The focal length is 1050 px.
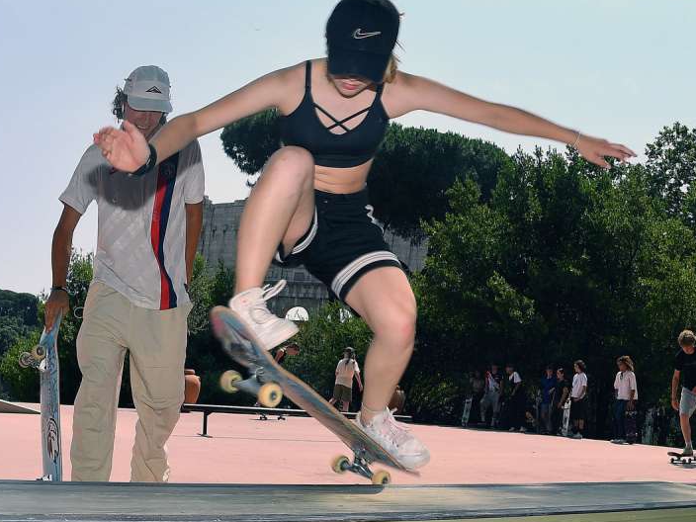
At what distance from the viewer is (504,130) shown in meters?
5.52

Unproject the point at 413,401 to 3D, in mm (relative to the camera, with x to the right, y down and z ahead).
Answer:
(2020, 4329, 32242)

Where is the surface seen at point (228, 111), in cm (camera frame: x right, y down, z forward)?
(-57, -72, 502)

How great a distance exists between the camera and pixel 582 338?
3123 centimetres

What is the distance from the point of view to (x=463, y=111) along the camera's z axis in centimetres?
549

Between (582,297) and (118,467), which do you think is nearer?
(118,467)

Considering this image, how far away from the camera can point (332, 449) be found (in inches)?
594

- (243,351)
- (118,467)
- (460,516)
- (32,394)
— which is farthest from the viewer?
(32,394)

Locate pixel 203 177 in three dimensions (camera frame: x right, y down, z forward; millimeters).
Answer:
(-734, -424, 5297)

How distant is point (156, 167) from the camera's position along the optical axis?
16.5ft

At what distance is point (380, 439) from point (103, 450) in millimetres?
1377

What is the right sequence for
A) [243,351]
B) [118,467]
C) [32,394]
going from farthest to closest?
1. [32,394]
2. [118,467]
3. [243,351]

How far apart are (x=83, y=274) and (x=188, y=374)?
12.3 meters

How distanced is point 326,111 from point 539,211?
27.7 m

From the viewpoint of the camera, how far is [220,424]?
20741mm

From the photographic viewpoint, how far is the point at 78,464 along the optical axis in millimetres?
5088

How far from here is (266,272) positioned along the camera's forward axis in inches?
197

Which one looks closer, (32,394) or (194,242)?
(194,242)

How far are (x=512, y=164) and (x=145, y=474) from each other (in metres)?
29.4

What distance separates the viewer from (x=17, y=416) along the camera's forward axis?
19647 millimetres

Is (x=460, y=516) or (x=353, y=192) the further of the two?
(x=353, y=192)

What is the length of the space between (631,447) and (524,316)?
10556 mm

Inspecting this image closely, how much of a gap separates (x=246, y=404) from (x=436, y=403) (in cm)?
774
